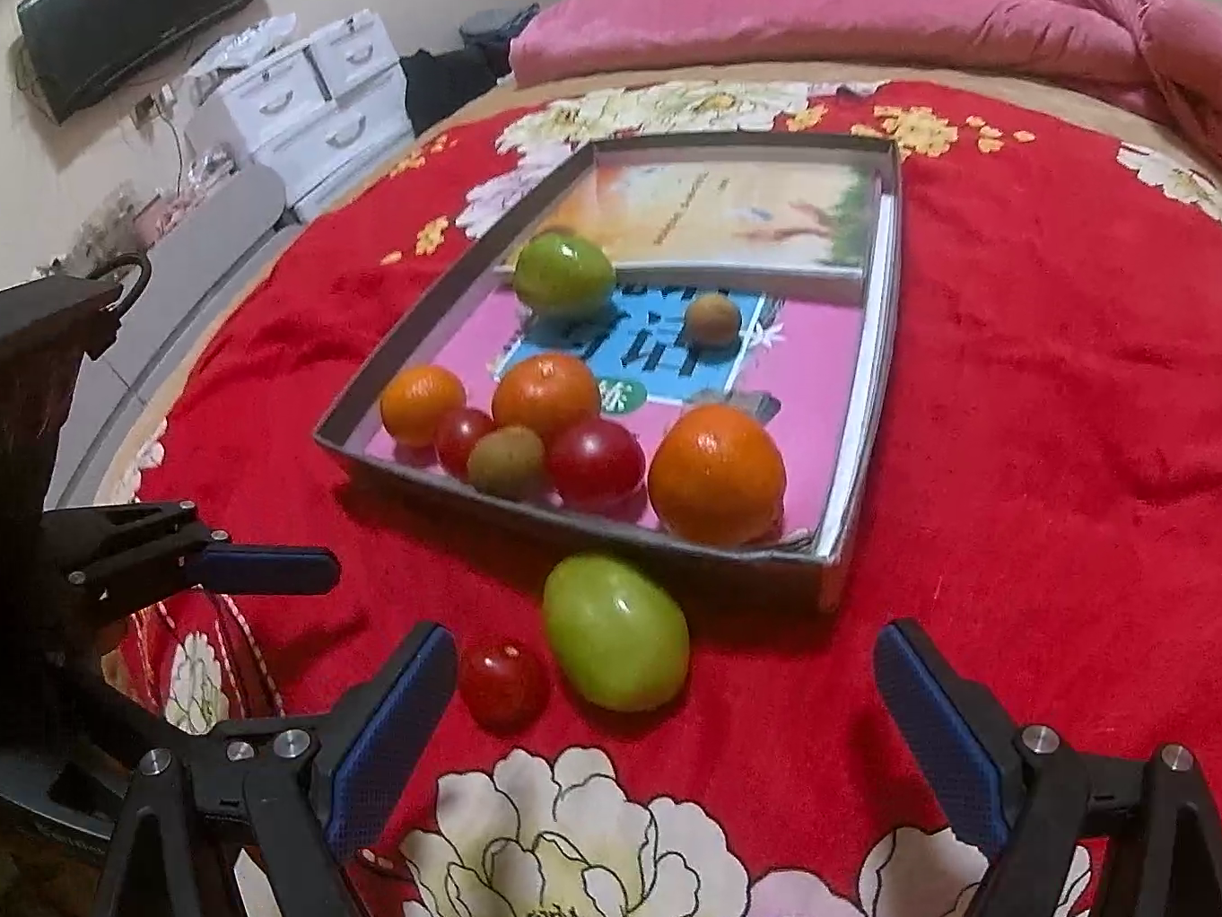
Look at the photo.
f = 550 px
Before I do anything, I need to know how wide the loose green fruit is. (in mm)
about 40 millimeters
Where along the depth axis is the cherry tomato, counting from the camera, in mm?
about 153 millimeters
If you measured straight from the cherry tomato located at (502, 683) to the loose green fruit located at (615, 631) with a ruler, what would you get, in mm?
about 43 millimeters
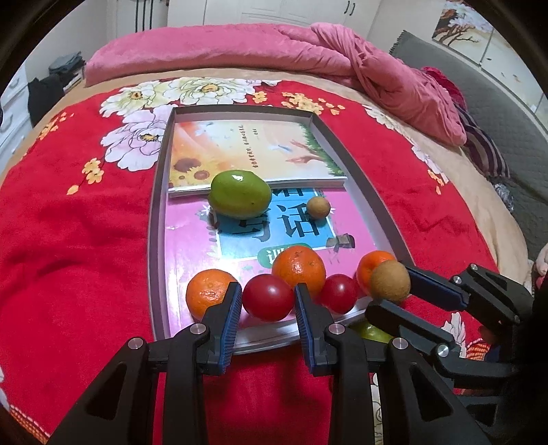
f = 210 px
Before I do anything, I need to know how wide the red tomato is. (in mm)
about 30 millimeters
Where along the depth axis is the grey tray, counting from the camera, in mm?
about 153 millimeters
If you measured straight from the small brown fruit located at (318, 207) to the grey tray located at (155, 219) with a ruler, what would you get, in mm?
about 147 millimeters
